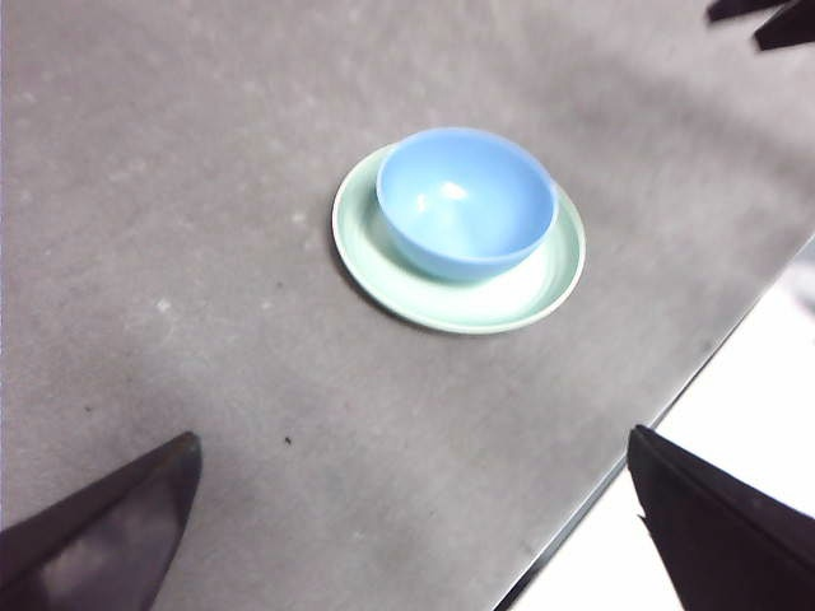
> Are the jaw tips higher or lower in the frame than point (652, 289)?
Lower
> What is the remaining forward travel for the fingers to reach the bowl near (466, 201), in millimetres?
About 383 millimetres
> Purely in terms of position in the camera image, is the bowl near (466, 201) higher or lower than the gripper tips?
Higher
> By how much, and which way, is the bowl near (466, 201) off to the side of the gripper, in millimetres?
41 millimetres right
